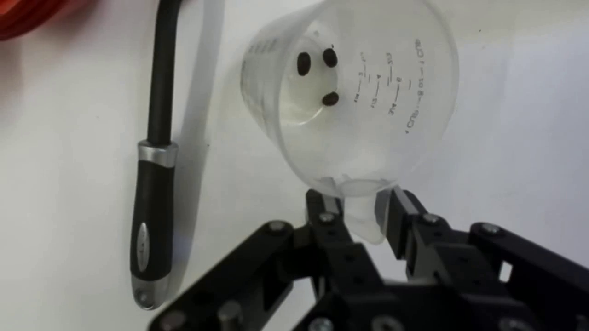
**Is the black ladle at 155,211 farther from the camera than point 128,154?**
no

**Is point 288,278 farther from the camera than point 427,295?**
yes

**Is point 204,67 farther from the camera than point 324,249?**
yes

**Is point 221,62 farther from the camera than point 424,267?**
yes

